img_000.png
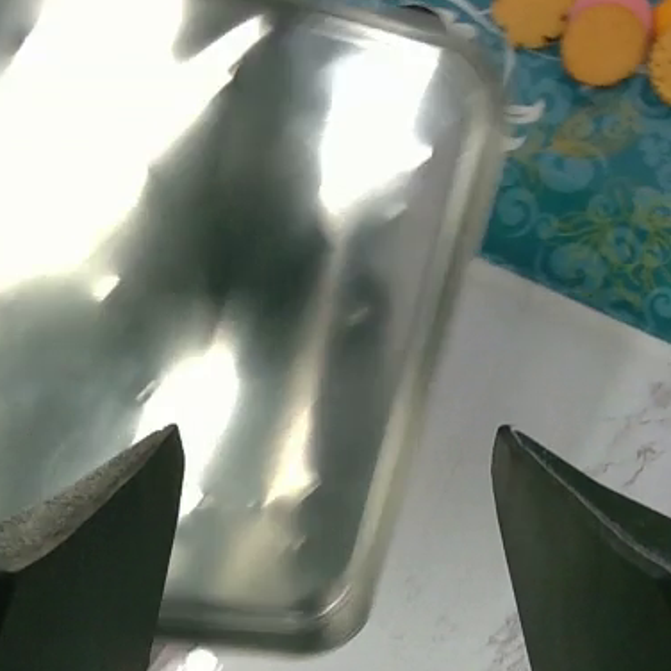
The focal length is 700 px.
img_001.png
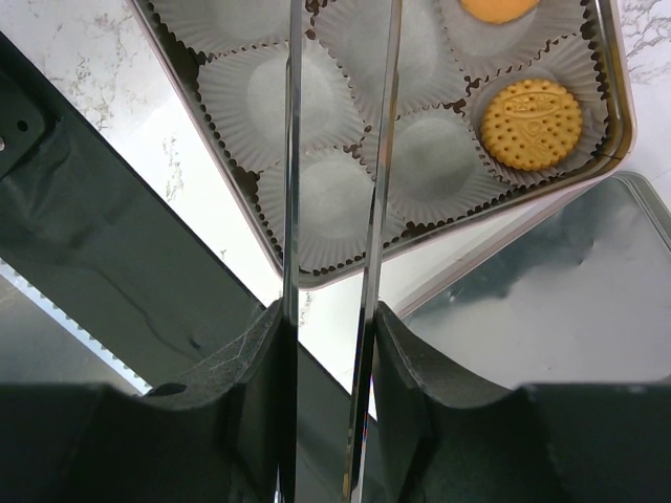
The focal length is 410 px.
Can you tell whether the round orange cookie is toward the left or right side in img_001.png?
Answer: Right.
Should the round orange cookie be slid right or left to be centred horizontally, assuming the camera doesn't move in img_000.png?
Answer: Left.
